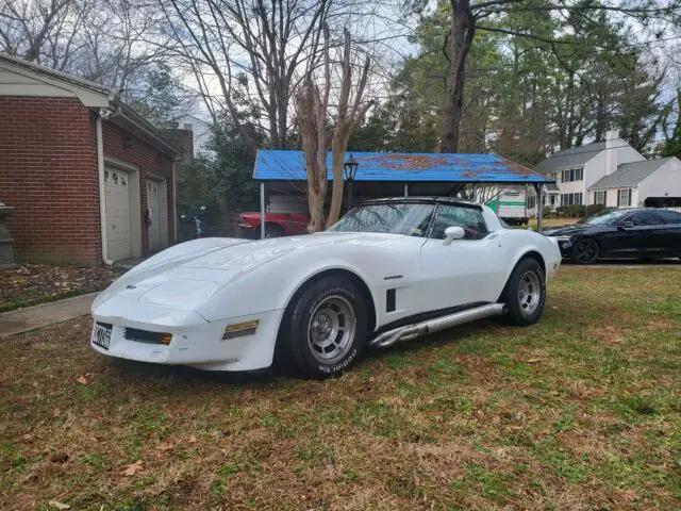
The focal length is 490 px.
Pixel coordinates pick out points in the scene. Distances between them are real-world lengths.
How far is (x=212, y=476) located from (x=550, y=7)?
664 inches

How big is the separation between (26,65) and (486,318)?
8.79m

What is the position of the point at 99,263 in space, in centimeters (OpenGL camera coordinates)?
(-453, -15, -926)

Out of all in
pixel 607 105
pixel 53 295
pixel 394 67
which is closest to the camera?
pixel 53 295

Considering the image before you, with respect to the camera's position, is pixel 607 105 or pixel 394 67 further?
pixel 607 105

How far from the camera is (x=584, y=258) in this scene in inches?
468

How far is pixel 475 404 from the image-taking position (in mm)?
3033

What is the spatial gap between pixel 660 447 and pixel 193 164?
21.1 meters

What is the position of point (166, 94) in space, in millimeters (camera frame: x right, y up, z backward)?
(-8163, 7564, -23109)

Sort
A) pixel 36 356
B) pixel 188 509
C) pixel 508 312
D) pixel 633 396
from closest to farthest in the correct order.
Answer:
pixel 188 509
pixel 633 396
pixel 36 356
pixel 508 312

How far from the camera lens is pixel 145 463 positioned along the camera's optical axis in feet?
7.68

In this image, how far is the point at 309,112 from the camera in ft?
24.2

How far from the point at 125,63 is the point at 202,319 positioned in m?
23.1

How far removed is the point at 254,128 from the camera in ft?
66.4

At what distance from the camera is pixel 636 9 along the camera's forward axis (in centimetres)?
1395

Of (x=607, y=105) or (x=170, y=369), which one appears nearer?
(x=170, y=369)

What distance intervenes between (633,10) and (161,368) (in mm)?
16196

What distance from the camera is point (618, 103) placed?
4603 cm

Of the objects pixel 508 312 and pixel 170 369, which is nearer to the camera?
pixel 170 369

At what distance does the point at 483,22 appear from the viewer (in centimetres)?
2869

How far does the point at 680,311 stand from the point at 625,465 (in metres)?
4.56

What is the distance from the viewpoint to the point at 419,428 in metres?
2.68

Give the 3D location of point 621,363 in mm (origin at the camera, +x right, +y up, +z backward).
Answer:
(2203, -845, -3855)
